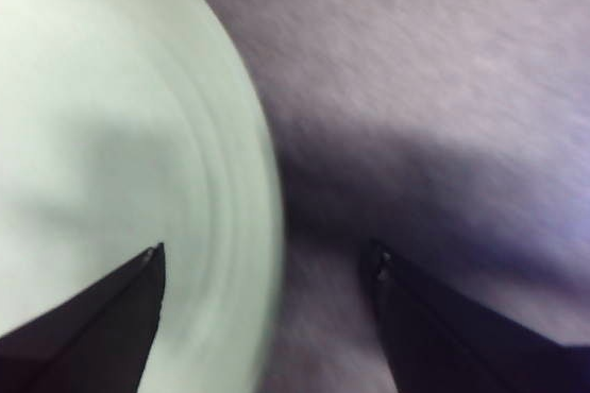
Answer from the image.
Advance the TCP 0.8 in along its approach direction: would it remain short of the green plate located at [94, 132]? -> yes
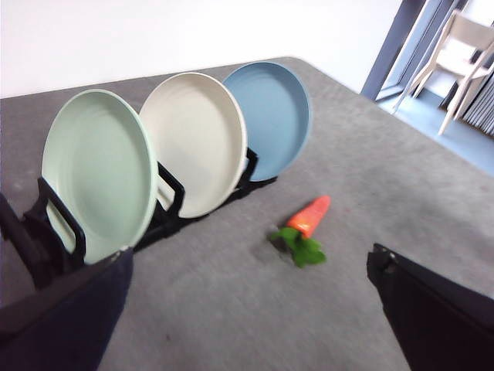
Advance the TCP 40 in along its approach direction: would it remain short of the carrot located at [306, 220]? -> no
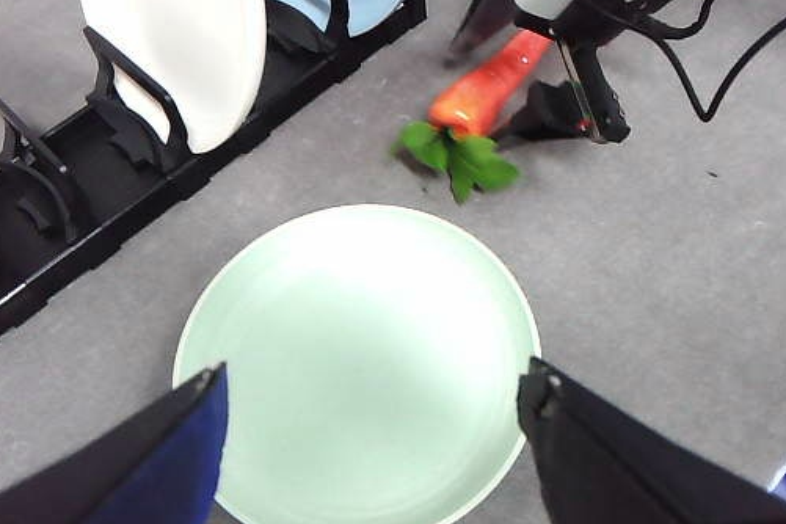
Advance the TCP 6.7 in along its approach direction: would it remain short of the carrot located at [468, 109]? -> yes
